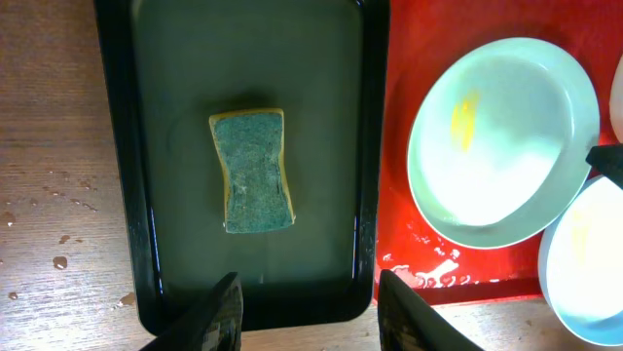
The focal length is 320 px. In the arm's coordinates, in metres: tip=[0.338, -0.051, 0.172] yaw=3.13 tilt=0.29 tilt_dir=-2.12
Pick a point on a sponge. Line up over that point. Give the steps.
Sponge: pixel (247, 131)
Spot straight below the gripper: (280, 177)
Gap right in the image ≈ -0.023 m
Gap up in the image ≈ 0.037 m
Image right, in the arm's axes = (cos(yaw), sin(yaw)) = (cos(3.13), sin(3.13)) = (-1.000, 0.012)
Image up, in the arm's axes = (-sin(yaw), cos(yaw)) = (-0.012, -1.000)
Move = gap right × image right + gap up × image up = -0.023 × (-1.000, 0.012) + 0.037 × (-0.012, -1.000) = (0.023, -0.037) m
Target = tip + move = (0.338, -0.051) + (0.023, -0.037) = (0.361, -0.088) m
Length of the move = √(0.023² + (-0.037)²) = 0.044 m
Lined up before the move (within 0.02 m)? 0.044 ≥ 0.02, so no
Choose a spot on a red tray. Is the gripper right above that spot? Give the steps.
Red tray: pixel (455, 273)
Spot straight below the gripper: (280, 177)
Gap right in the image ≈ 0.179 m
Gap up in the image ≈ -0.110 m
Image right, in the arm's axes = (cos(yaw), sin(yaw)) = (cos(3.13), sin(3.13)) = (-1.000, 0.012)
Image up, in the arm's axes = (-sin(yaw), cos(yaw)) = (-0.012, -1.000)
Move = gap right × image right + gap up × image up = 0.179 × (-1.000, 0.012) + (-0.110) × (-0.012, -1.000) = (-0.178, 0.112) m
Target = tip + move = (0.338, -0.051) + (-0.178, 0.112) = (0.160, 0.061) m
Length of the move = √((-0.178)² + 0.112²) = 0.210 m
Lined up (within 0.02 m)? 0.210 ≥ 0.02, so no
